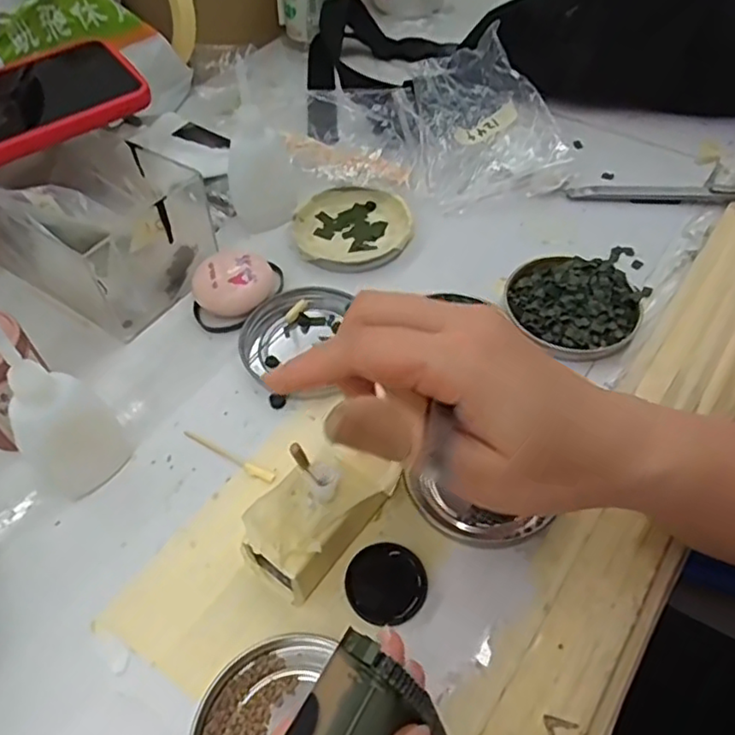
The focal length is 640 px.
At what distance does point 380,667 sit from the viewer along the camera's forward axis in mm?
166

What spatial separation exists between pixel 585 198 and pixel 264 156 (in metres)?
0.227

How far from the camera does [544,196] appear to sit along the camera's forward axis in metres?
0.457

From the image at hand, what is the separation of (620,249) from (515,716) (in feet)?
0.967

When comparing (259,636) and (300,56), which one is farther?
(300,56)

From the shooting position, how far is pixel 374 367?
0.228 m

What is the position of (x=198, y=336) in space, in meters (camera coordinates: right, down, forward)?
(-0.103, -0.019, 0.391)

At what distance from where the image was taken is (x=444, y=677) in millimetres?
269

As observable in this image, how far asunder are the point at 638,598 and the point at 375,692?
6.81 inches

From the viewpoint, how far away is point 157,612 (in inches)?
11.43

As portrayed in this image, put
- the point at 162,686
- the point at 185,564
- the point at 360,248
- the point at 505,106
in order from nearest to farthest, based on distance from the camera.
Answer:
the point at 162,686
the point at 185,564
the point at 360,248
the point at 505,106

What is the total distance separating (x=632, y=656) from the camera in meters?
0.274

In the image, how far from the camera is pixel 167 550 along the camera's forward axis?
30.9cm

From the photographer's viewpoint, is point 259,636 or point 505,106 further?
point 505,106

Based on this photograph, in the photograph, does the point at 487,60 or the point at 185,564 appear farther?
the point at 487,60

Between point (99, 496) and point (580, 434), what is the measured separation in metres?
0.238

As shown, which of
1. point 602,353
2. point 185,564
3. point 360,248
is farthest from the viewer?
point 360,248

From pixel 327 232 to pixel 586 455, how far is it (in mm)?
271

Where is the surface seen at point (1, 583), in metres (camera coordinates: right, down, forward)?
(-0.170, 0.100, 0.299)

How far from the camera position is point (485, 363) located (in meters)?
0.222

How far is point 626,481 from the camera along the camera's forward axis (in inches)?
9.24

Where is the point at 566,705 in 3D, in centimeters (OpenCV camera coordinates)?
(8.0, 13.6, 25.9)

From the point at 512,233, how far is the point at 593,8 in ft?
0.958
